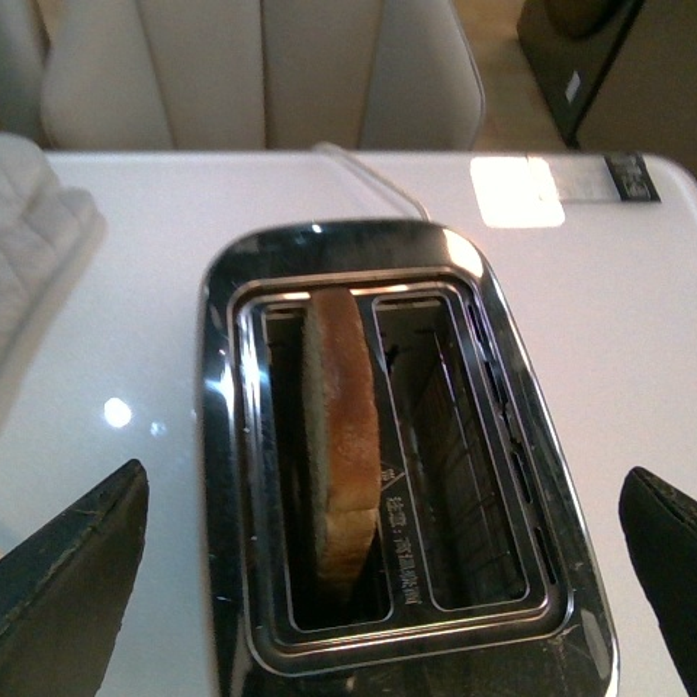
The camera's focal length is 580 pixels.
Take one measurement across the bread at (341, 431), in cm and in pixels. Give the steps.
True size ≈ 12.4 cm
Opposite edges: (331, 288), (352, 586)
Apparent size = √((352 - 331)² + (586 - 288)²) = 299 px
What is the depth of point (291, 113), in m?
0.76
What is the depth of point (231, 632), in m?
0.20
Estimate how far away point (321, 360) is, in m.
0.23
